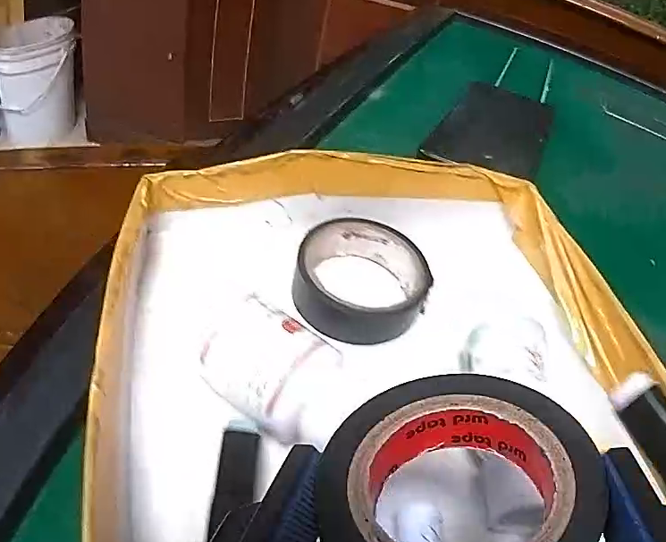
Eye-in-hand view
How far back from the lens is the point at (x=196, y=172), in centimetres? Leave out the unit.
22.8
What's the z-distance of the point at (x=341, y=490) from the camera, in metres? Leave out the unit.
0.111
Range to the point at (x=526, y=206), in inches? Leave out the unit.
10.0
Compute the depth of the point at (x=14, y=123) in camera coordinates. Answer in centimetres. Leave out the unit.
160.2
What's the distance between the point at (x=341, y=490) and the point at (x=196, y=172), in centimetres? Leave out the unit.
15.9
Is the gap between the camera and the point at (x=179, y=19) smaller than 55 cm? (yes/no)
No
